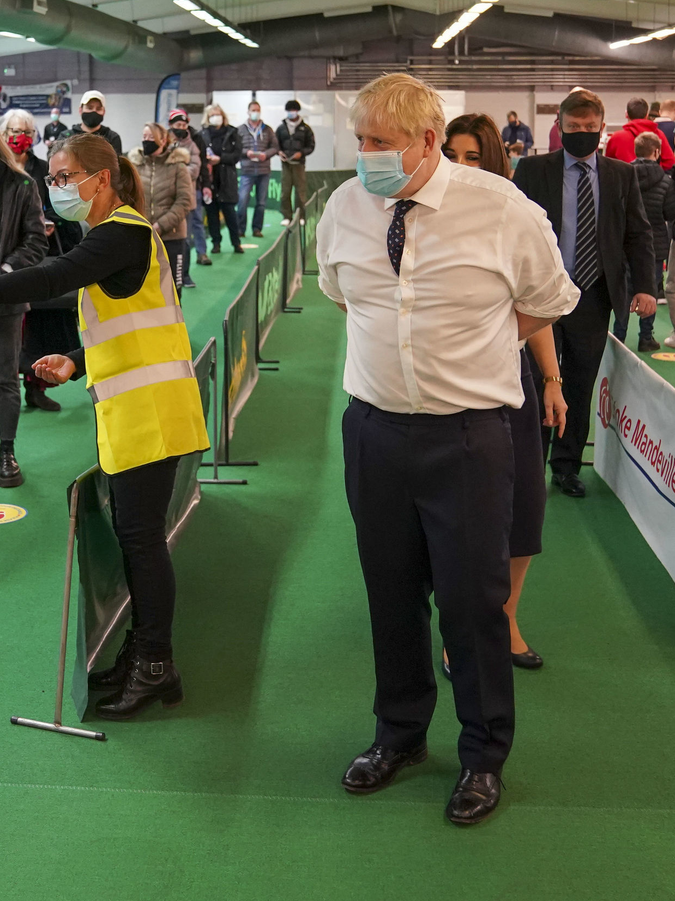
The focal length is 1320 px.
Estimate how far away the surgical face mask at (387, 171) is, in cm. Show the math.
Edges: (356, 175), (410, 175)
Real size across the view: about 12.6 cm
Size in the image = 410 - 356 = 54 px
Depth = focal length * real size / size in the image = 1320 * 12.6 / 54 = 308.0 cm
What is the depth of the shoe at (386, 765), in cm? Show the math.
Edges: (350, 793), (425, 742)
Real size across the view: about 23.2 cm
Size in the image = sqrt((425 - 350)^2 + (793 - 742)^2) = 91 px
Depth = focal length * real size / size in the image = 1320 * 23.2 / 91 = 336.5 cm
